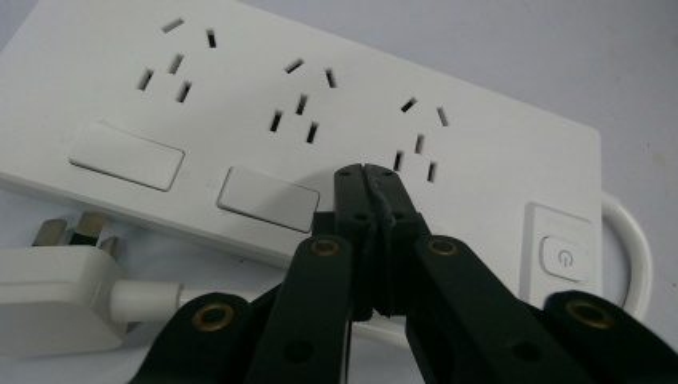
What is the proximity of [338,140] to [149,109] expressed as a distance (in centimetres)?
6.0

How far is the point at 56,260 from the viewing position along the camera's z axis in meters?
0.086

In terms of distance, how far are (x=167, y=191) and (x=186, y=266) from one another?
1.21 inches

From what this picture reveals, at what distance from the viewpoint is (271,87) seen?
0.117 metres

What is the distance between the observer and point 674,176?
0.574 ft

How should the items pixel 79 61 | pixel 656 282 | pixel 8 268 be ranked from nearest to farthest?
pixel 8 268 < pixel 79 61 < pixel 656 282

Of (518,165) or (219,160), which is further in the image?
(518,165)

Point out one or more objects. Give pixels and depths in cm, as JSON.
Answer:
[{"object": "power button", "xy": [563, 258], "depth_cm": 11.9}, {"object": "white plug", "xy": [48, 301], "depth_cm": 8.0}]

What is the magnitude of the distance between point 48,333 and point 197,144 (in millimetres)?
63

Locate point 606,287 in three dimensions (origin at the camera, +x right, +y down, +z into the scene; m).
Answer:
(0.116, 0.041, 0.149)

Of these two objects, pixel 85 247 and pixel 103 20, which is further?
pixel 103 20

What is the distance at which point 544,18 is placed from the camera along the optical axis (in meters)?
0.189

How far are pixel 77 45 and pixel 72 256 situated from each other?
0.226 feet

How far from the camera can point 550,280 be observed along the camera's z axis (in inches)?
4.56

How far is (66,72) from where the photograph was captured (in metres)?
0.107

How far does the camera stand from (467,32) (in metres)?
0.175

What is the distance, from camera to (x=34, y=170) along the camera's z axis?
0.098 metres

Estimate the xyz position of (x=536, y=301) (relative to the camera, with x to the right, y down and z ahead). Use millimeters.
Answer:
(65, 36, 113)
